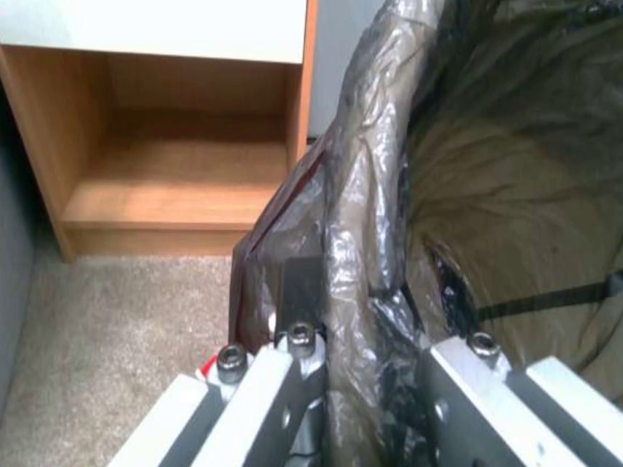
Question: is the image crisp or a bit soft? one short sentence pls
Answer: The image is a bit soft, with fine detail slightly blurred.

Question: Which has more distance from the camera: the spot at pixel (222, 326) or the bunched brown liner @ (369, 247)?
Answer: the spot at pixel (222, 326)

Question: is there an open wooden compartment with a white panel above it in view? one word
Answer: Yes

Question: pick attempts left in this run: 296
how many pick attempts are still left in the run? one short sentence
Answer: There are 296 pick attempts left in this run.

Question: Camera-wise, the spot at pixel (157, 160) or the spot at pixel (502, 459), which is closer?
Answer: the spot at pixel (502, 459)

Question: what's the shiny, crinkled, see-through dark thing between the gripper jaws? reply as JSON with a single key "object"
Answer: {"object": "plastic bag"}

